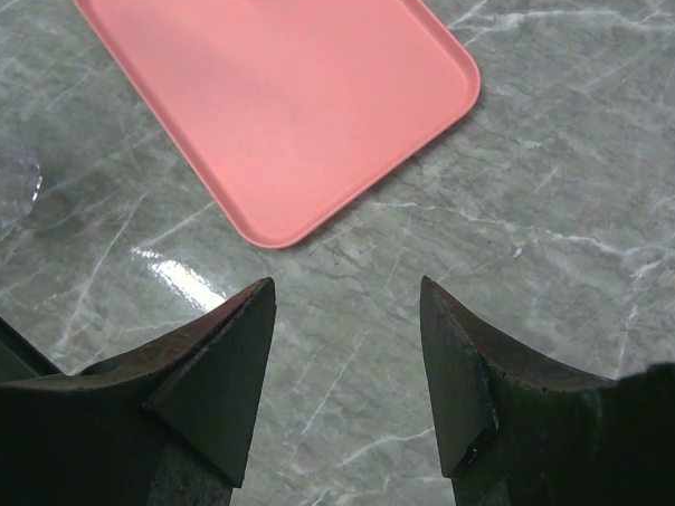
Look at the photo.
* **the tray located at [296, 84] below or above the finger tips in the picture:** above
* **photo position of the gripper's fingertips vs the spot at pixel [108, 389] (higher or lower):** higher
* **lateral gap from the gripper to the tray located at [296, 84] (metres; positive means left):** 0.048
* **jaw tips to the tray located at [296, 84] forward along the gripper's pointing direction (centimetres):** 23.5
